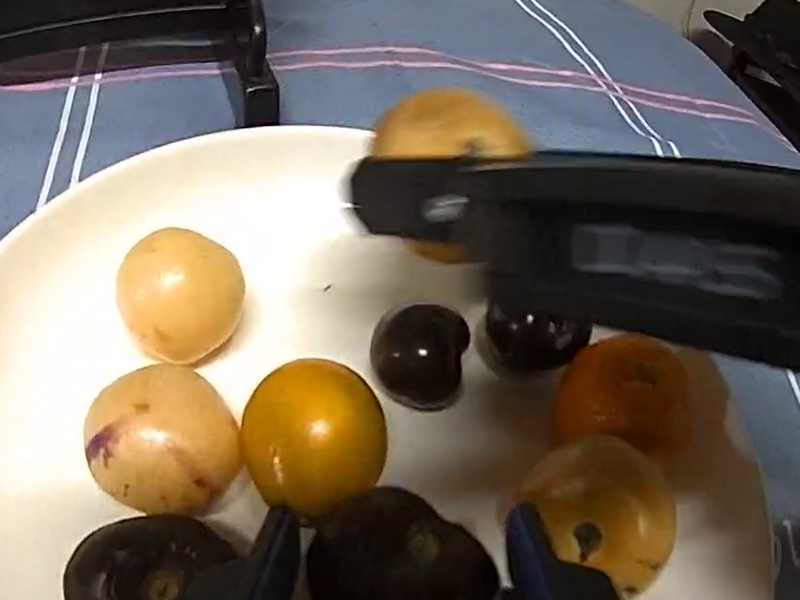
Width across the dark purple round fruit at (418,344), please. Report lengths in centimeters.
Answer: It's about 2.7 cm across.
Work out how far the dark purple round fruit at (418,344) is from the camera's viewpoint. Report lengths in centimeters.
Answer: 17.0 cm or so.
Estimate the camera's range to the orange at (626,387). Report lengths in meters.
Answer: Its depth is about 0.160 m.
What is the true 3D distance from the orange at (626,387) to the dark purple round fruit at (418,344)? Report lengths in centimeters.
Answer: roughly 6.2 cm
